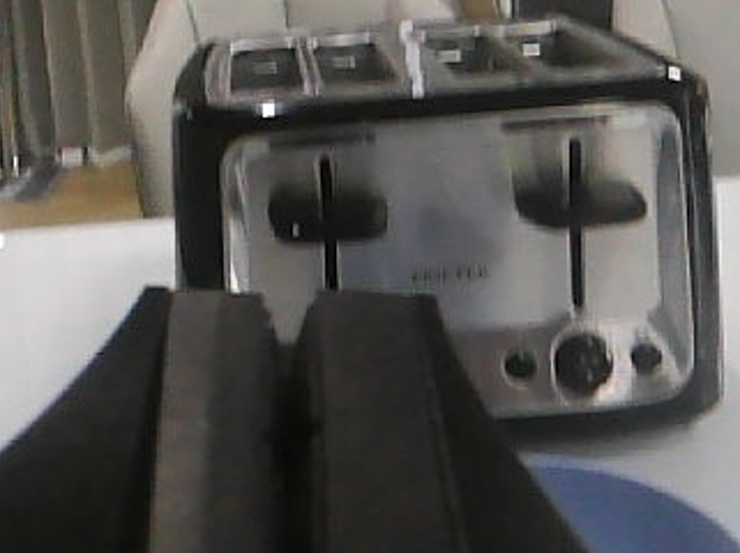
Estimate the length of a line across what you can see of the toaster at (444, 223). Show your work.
Real size ≈ 24.6 cm
Opposite edges: (177, 232), (710, 215)
Size in the image = √((710 - 177)² + (232 - 215)²) = 533 px
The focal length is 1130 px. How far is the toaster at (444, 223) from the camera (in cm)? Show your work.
Distance = focal length · real size / size in the image = 1130 · 24.6 / 533 = 52.2 cm
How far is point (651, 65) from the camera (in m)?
0.54
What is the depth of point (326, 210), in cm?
51.1
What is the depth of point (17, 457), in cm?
8.4
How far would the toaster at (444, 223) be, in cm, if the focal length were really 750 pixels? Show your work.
Distance = focal length · real size / size in the image = 750 · 24.6 / 533 = 34.6 cm
